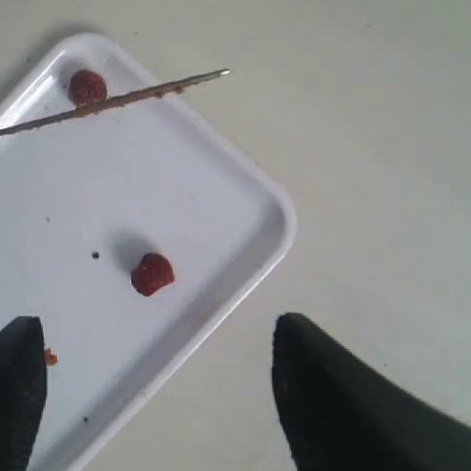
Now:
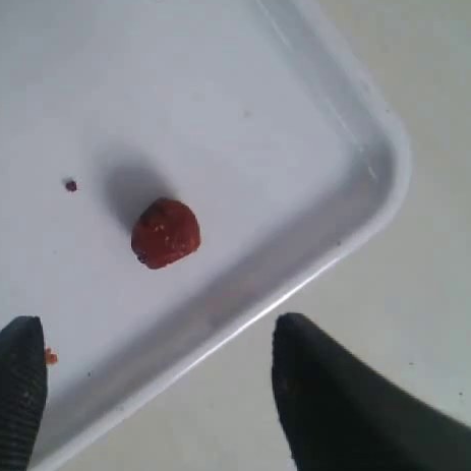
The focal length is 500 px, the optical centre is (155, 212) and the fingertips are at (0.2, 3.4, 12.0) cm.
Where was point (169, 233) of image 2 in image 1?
[150, 270]
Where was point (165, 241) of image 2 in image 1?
[149, 275]
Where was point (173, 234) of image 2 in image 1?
[153, 270]
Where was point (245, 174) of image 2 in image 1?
[198, 233]
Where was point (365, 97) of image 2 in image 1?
[254, 174]
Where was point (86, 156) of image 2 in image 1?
[102, 236]
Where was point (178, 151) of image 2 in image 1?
[156, 224]
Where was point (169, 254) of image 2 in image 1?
[153, 284]
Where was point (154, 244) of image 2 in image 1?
[143, 278]
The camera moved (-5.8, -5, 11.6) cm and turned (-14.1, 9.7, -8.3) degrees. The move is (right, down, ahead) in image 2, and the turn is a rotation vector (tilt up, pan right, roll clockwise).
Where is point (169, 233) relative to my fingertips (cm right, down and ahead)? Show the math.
Match in image 1: (150, 270)
Lens distortion: small
Without the rotation = (150, 270) rotated by (14.1, -9.7, 8.3) degrees = (65, 139)
Shift in x = 65 - 169 = -104 px
Pixels from centre = 65 - 155 = -90 px
Depth = (focal length * move right - pixels from centre * move ahead) / shift = (500 * (-5.8) - (-90) * 11.6) / (-104) = (-2900 - (-1044)) / (-104) = -1856 / (-104) = 17.8 cm
Right of the camera = (x - centre x) * depth / focal length = (169 - 155) * 17.8 / 500 = 0.5 cm
Down from the camera = (y - centre y) * depth / focal length = (233 - 212) * 17.8 / 500 = 0.7 cm
Offset = (right, down, depth) - fingertips = (0.5, 0.7, 17.8) - (0.2, 3.4, 12.0) = (0.3, -2.7, 5.8) cm
Is that point where the fingertips would close? no
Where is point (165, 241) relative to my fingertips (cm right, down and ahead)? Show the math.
Match in image 1: (149, 275)
Lens distortion: small
Without the rotation = (149, 275) rotated by (14.1, -9.7, 8.3) degrees = (63, 144)
Shift in x = 63 - 165 = -102 px
Pixels from centre = 63 - 155 = -92 px
Depth = (focal length * move right - pixels from centre * move ahead) / shift = (500 * (-5.8) - (-92) * 11.6) / (-102) = (-2900 - (-1067.2)) / (-102) = -1832.8 / (-102) = 18.0 cm
Right of the camera = (x - centre x) * depth / focal length = (165 - 155) * 18.0 / 500 = 0.4 cm
Down from the camera = (y - centre y) * depth / focal length = (241 - 212) * 18.0 / 500 = 1.0 cm
Offset = (right, down, depth) - fingertips = (0.4, 1.0, 18.0) - (0.2, 3.4, 12.0) = (0.2, -2.4, 6.0) cm
Is that point where the fingertips would close? no
